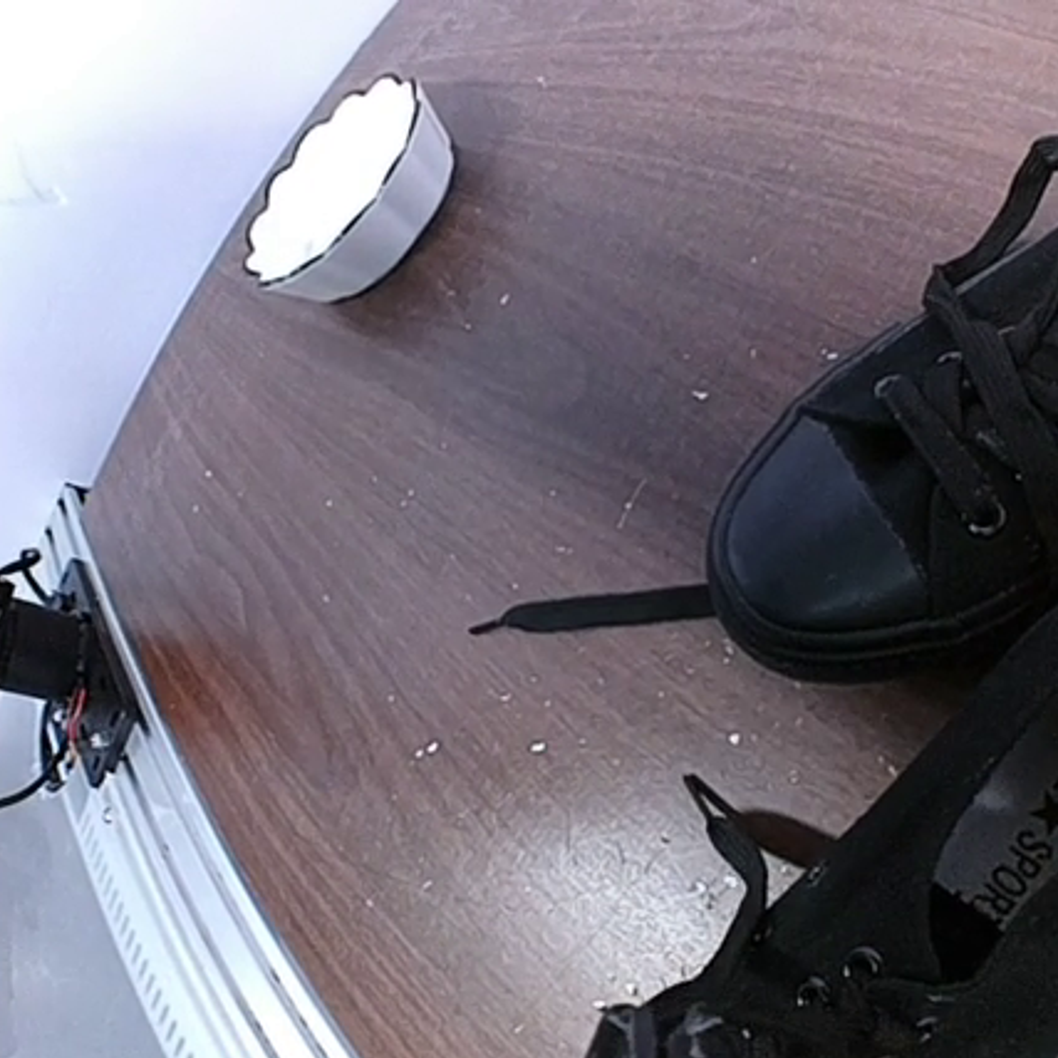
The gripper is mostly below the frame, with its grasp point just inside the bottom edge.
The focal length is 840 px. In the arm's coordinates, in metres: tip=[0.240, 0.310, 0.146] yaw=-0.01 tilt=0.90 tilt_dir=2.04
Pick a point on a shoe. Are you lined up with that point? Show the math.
Shoe: at (925, 972)
Where the gripper would land, going straight down: (850, 974)
Offset right in the picture ≈ 0.015 m
Offset up in the picture ≈ -0.001 m
Picture right, in the arm's axes = (cos(yaw), sin(yaw)) = (cos(-0.01), sin(-0.01)) = (1.000, -0.010)
Picture up, in the arm's axes = (-sin(yaw), cos(yaw)) = (0.010, 1.000)
Move = offset right × picture right + offset up × picture up = 0.015 × (1.000, -0.010) + (-0.001) × (0.010, 1.000) = (0.015, -0.001) m
Goal = tip + move = (0.240, 0.310) + (0.015, -0.001) = (0.255, 0.309) m
Distance to move = √(0.015² + (-0.001)²) = 0.015 m
Lined up (within 0.02 m)? 0.015 < 0.02, so yes
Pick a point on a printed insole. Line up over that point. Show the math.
Printed insole: at (1046, 799)
Where the gripper would land, going straight down: (850, 974)
Offset right in the picture ≈ 0.038 m
Offset up in the picture ≈ 0.033 m
Picture right, in the arm's axes = (cos(yaw), sin(yaw)) = (cos(-0.01), sin(-0.01)) = (1.000, -0.010)
Picture up, in the arm's axes = (-sin(yaw), cos(yaw)) = (0.010, 1.000)
Move = offset right × picture right + offset up × picture up = 0.038 × (1.000, -0.010) + 0.033 × (0.010, 1.000) = (0.038, 0.033) m
Goal = tip + move = (0.240, 0.310) + (0.038, 0.033) = (0.278, 0.343) m
Distance to move = √(0.038² + 0.033²) = 0.050 m
Lined up before moving (within 0.02 m)? 0.050 ≥ 0.02, so no
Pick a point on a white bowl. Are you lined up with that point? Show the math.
White bowl: at (365, 184)
Where the gripper would land, going straight down: (850, 974)
Offset right in the picture ≈ -0.223 m
Offset up in the picture ≈ 0.359 m
Picture right, in the arm's axes = (cos(yaw), sin(yaw)) = (cos(-0.01), sin(-0.01)) = (1.000, -0.010)
Picture up, in the arm's axes = (-sin(yaw), cos(yaw)) = (0.010, 1.000)
Move = offset right × picture right + offset up × picture up = -0.223 × (1.000, -0.010) + 0.359 × (0.010, 1.000) = (-0.219, 0.361) m
Goal = tip + move = (0.240, 0.310) + (-0.219, 0.361) = (0.021, 0.671) m
Distance to move = √((-0.219)² + 0.361²) = 0.422 m
Lined up (within 0.02 m)? 0.422 ≥ 0.02, so no
